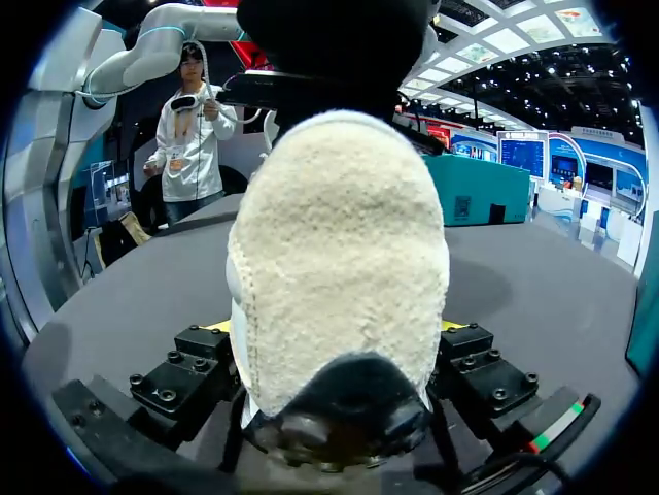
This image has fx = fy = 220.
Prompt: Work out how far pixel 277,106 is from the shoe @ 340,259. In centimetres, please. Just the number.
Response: 9.0

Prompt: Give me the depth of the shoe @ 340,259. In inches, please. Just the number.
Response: 2.1

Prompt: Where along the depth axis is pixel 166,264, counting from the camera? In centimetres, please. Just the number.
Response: 24.3

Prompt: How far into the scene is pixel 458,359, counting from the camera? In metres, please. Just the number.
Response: 0.063

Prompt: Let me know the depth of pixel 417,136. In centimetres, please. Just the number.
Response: 10.5

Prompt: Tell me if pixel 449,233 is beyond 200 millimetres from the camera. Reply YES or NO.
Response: YES

